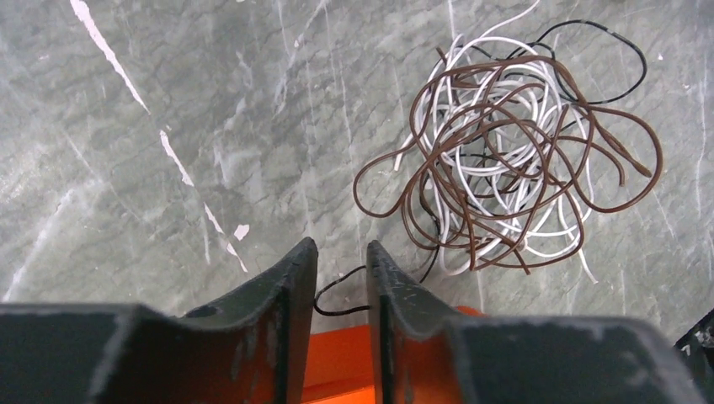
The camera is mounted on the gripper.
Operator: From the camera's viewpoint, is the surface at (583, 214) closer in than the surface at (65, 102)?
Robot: no
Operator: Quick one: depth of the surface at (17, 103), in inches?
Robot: 6.4 inches
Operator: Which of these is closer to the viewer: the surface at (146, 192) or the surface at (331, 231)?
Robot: the surface at (146, 192)
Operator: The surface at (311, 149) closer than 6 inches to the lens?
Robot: no
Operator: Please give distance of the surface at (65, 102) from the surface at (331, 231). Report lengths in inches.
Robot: 5.6 inches
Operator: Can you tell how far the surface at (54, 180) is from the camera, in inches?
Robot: 6.5 inches
